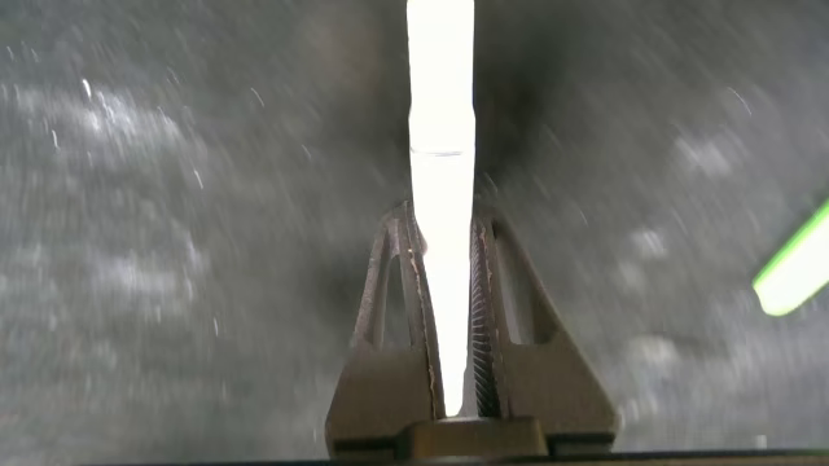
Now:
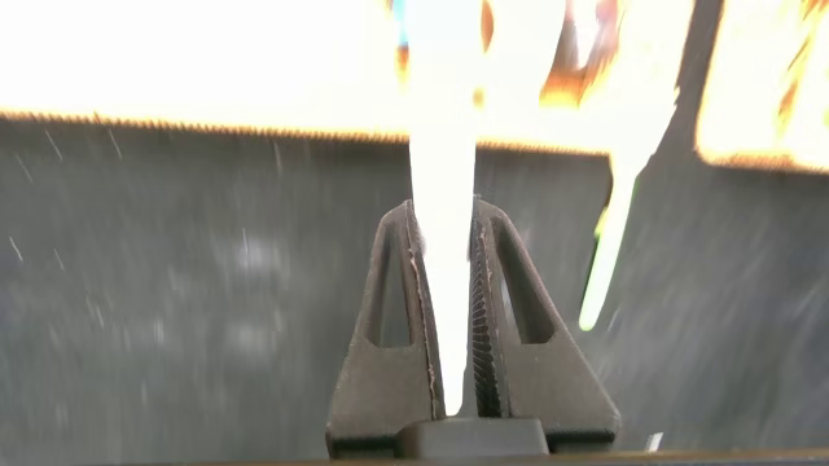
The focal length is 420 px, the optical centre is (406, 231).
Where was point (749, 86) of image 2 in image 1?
out of view
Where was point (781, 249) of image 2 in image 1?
out of view
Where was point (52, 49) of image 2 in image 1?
out of view
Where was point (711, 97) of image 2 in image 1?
out of view
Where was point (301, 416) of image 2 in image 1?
[252, 381]
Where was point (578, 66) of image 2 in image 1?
out of view
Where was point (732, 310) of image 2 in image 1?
out of view
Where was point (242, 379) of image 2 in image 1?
[140, 329]
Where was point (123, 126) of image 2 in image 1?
out of view
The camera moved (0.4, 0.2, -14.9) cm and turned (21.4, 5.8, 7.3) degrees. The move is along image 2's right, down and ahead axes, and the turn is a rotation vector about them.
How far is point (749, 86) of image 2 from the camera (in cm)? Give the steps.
Same point in image 1: out of view, so can't triangulate
Depth by eye: about 30.5 cm
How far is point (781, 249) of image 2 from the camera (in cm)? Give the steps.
Same point in image 1: out of view, so can't triangulate
Depth by eye: about 37.7 cm
